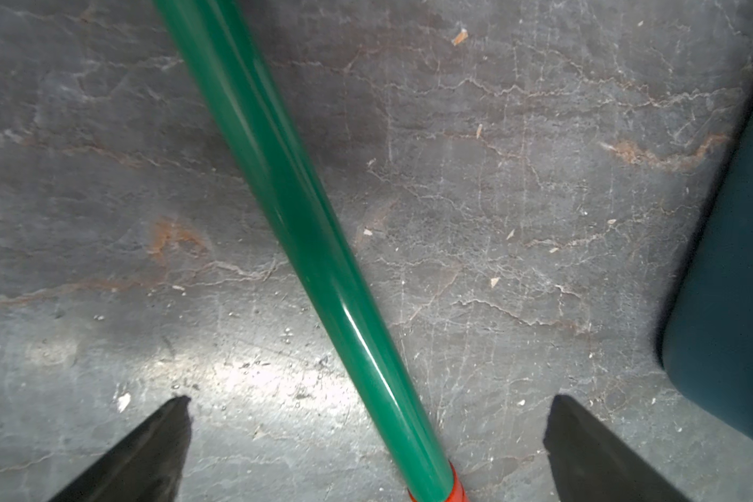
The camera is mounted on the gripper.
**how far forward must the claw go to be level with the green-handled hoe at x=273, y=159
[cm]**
Approx. 4.5 centimetres.

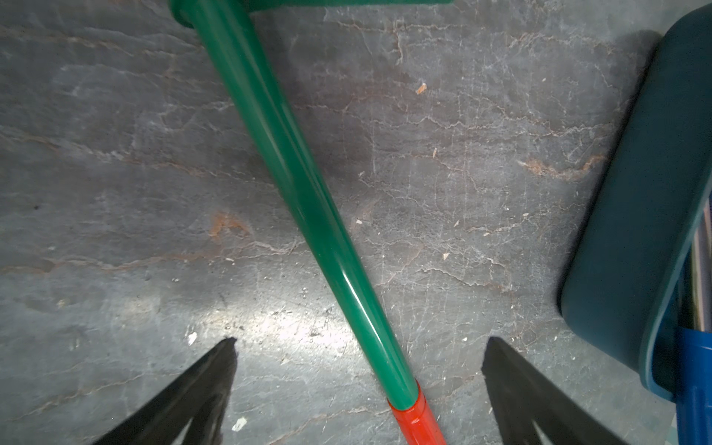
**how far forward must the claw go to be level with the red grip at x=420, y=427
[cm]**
Approx. 2.7 centimetres.

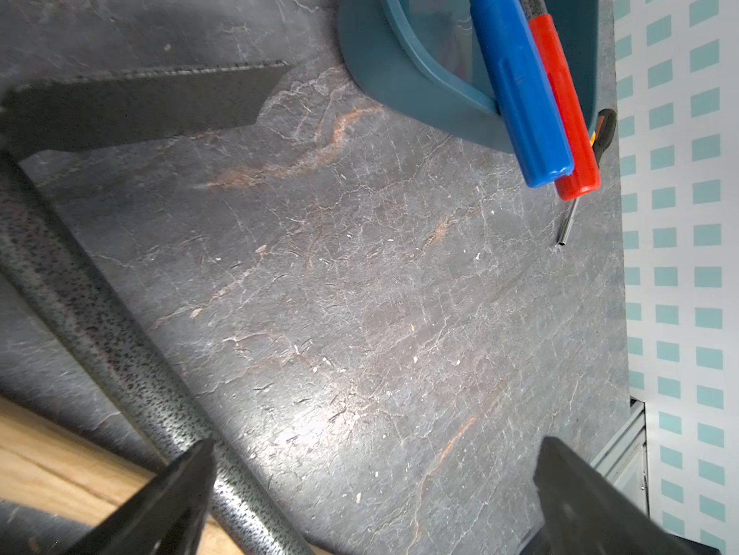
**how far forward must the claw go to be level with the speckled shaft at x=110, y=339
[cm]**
Approx. 3.4 centimetres.

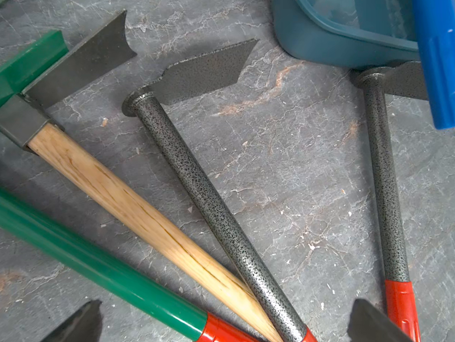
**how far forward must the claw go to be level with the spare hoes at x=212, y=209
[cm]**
Approx. 10.9 centimetres.

